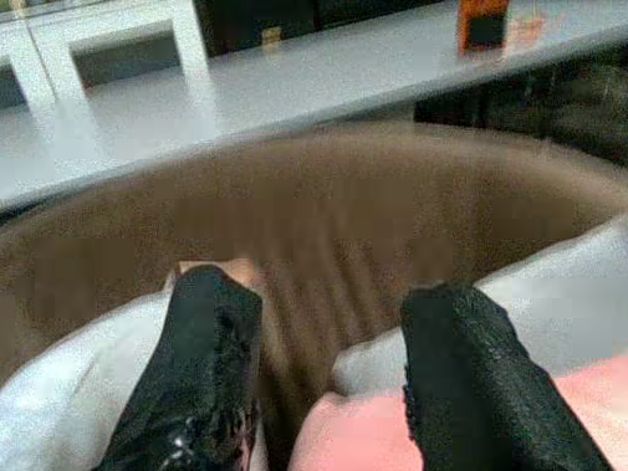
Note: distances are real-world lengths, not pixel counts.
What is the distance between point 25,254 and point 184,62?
0.84 meters

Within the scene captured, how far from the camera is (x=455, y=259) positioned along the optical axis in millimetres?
517

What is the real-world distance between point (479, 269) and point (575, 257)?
118mm

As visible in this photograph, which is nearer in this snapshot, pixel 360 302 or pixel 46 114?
pixel 360 302

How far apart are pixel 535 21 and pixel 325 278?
78.1cm

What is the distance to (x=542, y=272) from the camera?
40.8 centimetres

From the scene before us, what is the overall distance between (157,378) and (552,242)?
470mm

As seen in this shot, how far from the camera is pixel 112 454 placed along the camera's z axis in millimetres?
60

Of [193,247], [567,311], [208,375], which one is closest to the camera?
[208,375]

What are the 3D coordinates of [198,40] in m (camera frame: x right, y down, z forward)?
(-0.273, -0.459, 1.199)

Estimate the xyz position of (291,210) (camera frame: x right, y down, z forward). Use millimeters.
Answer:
(-23, -25, 522)

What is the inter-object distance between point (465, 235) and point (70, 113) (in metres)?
0.84

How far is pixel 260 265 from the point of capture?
0.51 m

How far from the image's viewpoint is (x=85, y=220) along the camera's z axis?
0.50 metres

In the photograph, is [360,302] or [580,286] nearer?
[580,286]

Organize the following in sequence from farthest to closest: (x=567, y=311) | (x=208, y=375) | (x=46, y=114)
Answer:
(x=46, y=114), (x=567, y=311), (x=208, y=375)

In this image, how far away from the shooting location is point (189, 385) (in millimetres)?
63

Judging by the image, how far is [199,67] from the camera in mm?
1219

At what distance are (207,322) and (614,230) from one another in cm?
42.8

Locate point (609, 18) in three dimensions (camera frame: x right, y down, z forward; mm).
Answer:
(521, -383, 929)

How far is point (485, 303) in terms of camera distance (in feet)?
0.27

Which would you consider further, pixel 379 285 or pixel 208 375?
pixel 379 285

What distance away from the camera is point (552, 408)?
0.06 meters
